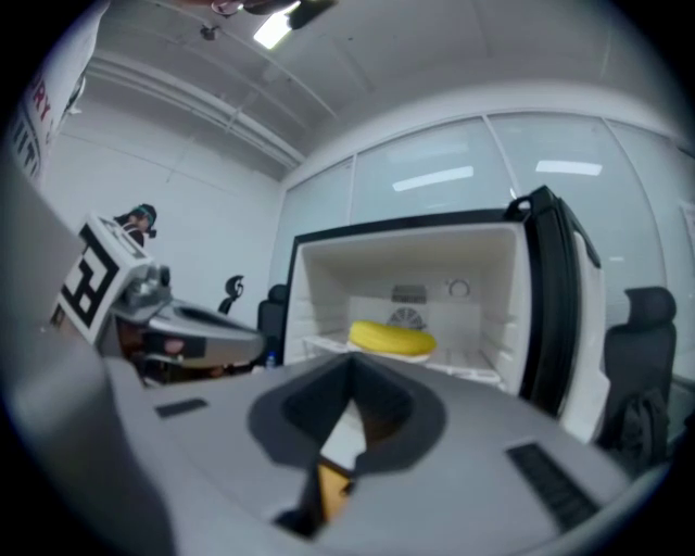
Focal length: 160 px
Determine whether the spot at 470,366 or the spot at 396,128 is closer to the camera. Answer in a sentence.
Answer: Looking at the spot at 470,366 and the spot at 396,128, the camera sits closer to the spot at 470,366.
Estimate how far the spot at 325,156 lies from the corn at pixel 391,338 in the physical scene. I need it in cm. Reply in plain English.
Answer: Straight-line distance, the corn at pixel 391,338 to the spot at 325,156: 195.7 centimeters.
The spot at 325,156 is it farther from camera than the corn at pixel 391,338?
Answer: Yes.
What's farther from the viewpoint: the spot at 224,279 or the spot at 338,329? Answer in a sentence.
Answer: Of the spot at 224,279 and the spot at 338,329, the more remote from the camera is the spot at 224,279.
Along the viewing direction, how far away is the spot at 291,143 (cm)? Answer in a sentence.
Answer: The camera is separated from the spot at 291,143 by 191.3 centimeters.
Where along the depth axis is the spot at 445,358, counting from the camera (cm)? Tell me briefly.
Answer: The depth of the spot at 445,358 is 25.8 centimeters.
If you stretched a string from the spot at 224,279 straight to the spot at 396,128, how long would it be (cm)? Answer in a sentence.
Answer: Measured point to point, the spot at 224,279 and the spot at 396,128 are 211.9 centimeters apart.
